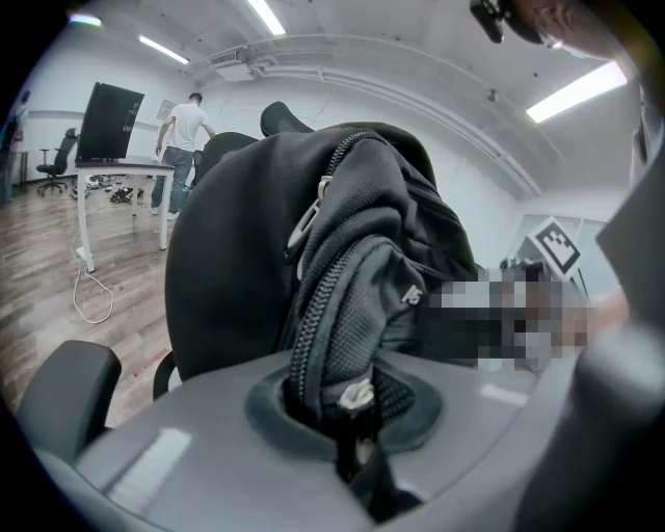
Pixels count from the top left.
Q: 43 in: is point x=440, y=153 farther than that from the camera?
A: yes
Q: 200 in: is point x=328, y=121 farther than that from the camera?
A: no
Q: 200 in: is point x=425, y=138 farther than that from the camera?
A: no
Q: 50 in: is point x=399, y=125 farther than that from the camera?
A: yes
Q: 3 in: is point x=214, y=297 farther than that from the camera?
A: yes
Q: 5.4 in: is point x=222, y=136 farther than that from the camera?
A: yes
